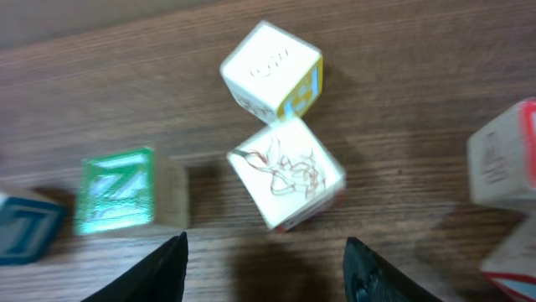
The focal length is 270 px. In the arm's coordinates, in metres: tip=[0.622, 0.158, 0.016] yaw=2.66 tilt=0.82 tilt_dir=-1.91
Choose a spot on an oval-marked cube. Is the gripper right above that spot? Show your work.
Oval-marked cube: at (32, 215)
Spot straight below the gripper: (272, 251)
Gap right in the picture: about -0.107 m
Gap up in the picture: about 0.013 m
Picture right, in the arm's axes = (cos(yaw), sin(yaw)) = (cos(2.66), sin(2.66)) = (-0.886, 0.463)
Picture up, in the arm's axes = (-sin(yaw), cos(yaw)) = (-0.463, -0.886)
Move = gap right * picture right + gap up * picture up = -0.107 * (-0.886, 0.463) + 0.013 * (-0.463, -0.886) = (0.089, -0.061) m
Goal = tip + move = (0.622, 0.158) + (0.089, -0.061) = (0.711, 0.097) m
Distance to move = sqrt(0.089^2 + (-0.061)^2) = 0.108 m
Lined up (within 0.02 m)? 0.108 >= 0.02, so no
